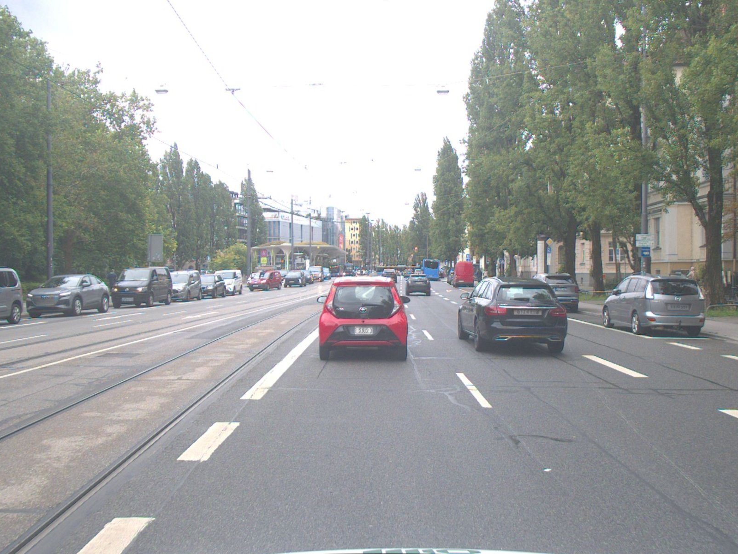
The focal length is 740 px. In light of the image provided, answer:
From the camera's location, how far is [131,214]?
69628 millimetres

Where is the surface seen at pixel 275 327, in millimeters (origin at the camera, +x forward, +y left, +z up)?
(21383, 2683, -1379)

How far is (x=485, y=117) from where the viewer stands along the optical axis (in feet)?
254

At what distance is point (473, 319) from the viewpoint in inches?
550

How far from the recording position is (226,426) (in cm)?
757

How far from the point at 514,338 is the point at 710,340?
7.47 metres

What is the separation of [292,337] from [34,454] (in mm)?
11912

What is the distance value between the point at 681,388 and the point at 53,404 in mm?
8349

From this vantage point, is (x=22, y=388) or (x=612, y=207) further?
(x=612, y=207)

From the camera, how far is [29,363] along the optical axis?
43.2 feet

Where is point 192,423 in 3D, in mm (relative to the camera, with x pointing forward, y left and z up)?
(7673, 1810, -1431)

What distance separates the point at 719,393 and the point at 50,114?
4034 cm

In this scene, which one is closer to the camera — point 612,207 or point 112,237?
point 612,207

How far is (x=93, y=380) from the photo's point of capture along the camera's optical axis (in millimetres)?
10909

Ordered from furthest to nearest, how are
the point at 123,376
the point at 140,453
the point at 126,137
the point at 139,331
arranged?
the point at 126,137 > the point at 139,331 > the point at 123,376 > the point at 140,453

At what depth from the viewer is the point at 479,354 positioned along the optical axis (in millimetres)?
14458

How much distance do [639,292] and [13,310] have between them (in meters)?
19.9

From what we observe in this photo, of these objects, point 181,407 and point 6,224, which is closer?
point 181,407

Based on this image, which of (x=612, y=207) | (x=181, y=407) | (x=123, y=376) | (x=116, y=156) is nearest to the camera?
(x=181, y=407)

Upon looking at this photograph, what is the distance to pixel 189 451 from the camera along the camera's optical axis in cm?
646

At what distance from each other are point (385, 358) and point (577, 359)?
360 centimetres

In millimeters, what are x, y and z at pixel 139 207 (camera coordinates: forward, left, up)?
(70693, 21652, 6196)

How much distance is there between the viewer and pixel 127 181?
6385 cm
